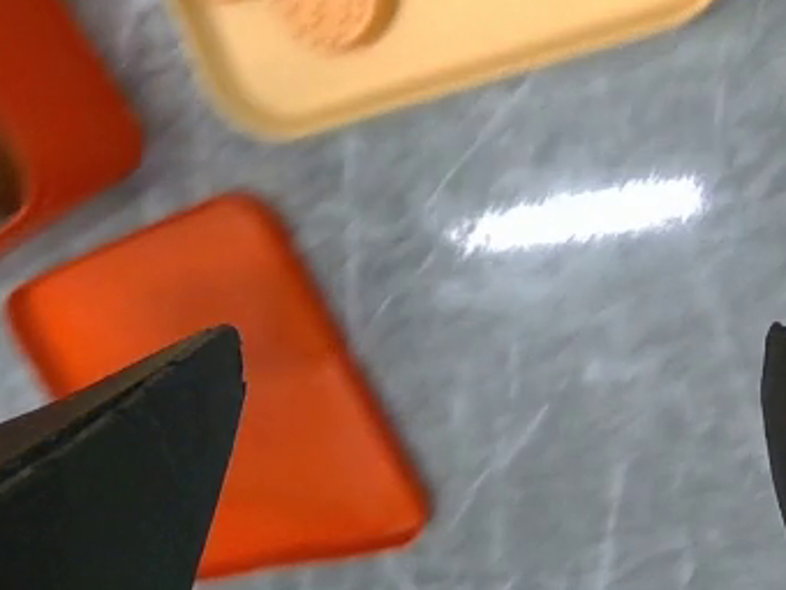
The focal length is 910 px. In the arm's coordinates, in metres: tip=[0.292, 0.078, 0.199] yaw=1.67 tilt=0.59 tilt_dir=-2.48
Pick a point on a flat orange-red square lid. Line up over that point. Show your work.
Flat orange-red square lid: at (301, 429)
Spot straight below the gripper: (704, 98)
Error right in the image ≈ -0.180 m
Error up in the image ≈ -0.172 m
Image right, in the arm's axes = (cos(yaw), sin(yaw)) = (cos(1.67), sin(1.67)) = (-0.099, 0.995)
Image up, in the arm's axes = (-sin(yaw), cos(yaw)) = (-0.995, -0.099)
Move = error right × image right + error up × image up = -0.180 × (-0.099, 0.995) + (-0.172) × (-0.995, -0.099) = (0.189, -0.162) m
Target = tip + move = (0.292, 0.078) + (0.189, -0.162) = (0.481, -0.084) m
Distance to move = √(0.189² + (-0.162)²) = 0.249 m
Already lined up (within 0.02 m)? 0.249 ≥ 0.02, so no
